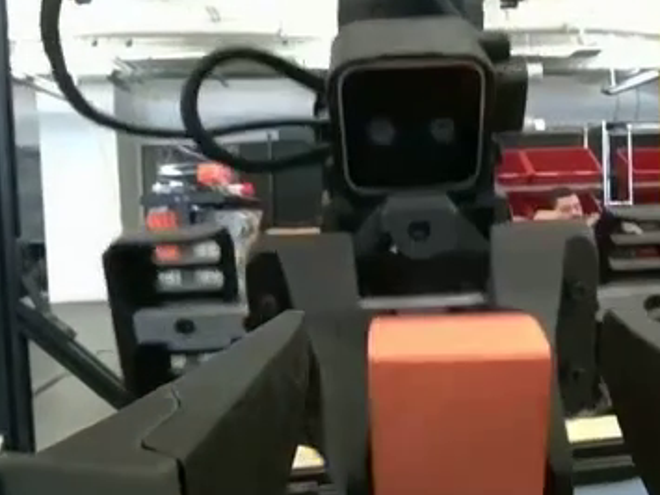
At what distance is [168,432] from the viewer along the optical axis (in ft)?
0.21

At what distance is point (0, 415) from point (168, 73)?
4.33 metres

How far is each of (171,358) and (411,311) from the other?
79 millimetres

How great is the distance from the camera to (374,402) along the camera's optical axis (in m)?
0.10

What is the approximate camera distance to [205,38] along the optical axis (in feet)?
14.78

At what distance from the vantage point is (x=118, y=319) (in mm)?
190

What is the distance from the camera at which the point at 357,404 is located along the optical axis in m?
0.13

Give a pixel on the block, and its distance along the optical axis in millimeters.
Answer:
[454,414], 100 millimeters

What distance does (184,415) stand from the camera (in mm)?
69

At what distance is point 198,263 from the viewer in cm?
19.4

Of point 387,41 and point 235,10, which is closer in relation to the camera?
point 387,41

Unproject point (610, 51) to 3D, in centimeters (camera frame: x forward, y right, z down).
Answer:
(437.2, 215.8, -150.9)

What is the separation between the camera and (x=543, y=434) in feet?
0.32

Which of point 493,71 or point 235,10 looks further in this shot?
point 235,10

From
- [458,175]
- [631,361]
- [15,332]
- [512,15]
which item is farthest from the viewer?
[512,15]

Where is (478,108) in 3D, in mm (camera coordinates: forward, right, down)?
(183, 47, -43)

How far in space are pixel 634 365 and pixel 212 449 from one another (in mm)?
64

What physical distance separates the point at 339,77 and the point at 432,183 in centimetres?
4.9
